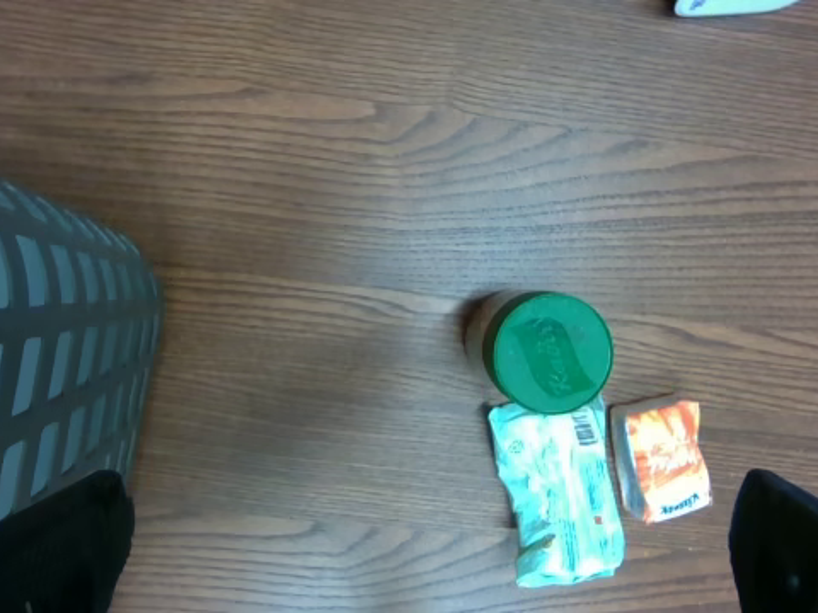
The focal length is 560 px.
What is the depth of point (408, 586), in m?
0.382
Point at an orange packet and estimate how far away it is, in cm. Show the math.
Pixel: (655, 433)
Edges: (653, 400), (669, 518)
Apparent size = sqrt((669 - 653)**2 + (518 - 400)**2) = 119 px
True size ~ 7.7 cm
Depth = focal length * true size / apparent size = 560 * 7.7 / 119 = 36.2 cm
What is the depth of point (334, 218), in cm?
36.9
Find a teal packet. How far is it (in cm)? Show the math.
Pixel: (547, 445)
Edges: (509, 498), (610, 483)
Apparent size = sqrt((610 - 509)**2 + (498 - 483)**2) = 102 px
True size ~ 6.5 cm
Depth = focal length * true size / apparent size = 560 * 6.5 / 102 = 35.7 cm
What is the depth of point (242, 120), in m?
0.364
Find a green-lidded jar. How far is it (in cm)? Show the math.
Pixel: (541, 348)
Edges: (539, 292), (539, 411)
Apparent size = 411 - 292 = 119 px
True size ~ 6.3 cm
Depth = focal length * true size / apparent size = 560 * 6.3 / 119 = 29.6 cm
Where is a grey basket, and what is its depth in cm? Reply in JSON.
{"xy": [11, 300], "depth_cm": 15.9}
